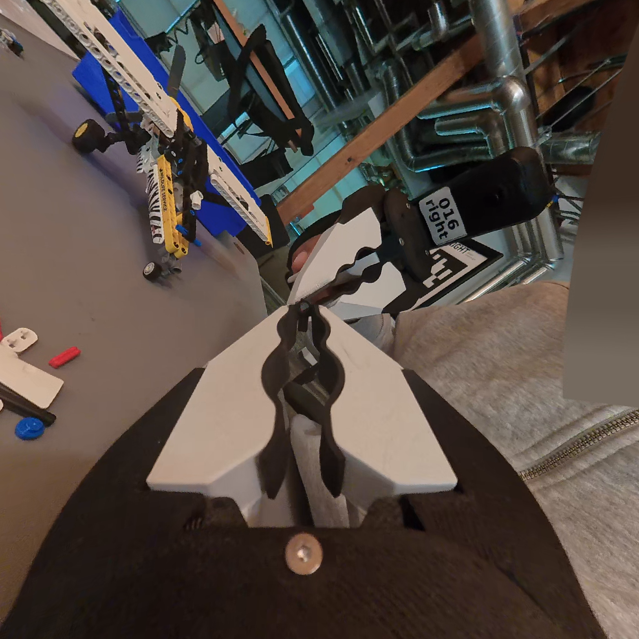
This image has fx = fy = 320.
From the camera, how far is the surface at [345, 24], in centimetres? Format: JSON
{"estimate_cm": 442.7}
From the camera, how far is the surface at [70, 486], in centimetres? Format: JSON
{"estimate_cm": 10.7}
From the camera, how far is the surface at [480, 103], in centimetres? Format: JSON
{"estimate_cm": 248.6}
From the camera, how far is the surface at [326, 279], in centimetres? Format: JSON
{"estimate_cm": 17.4}
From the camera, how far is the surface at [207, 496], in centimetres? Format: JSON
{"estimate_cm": 6.0}
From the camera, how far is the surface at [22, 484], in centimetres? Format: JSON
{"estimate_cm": 9.5}
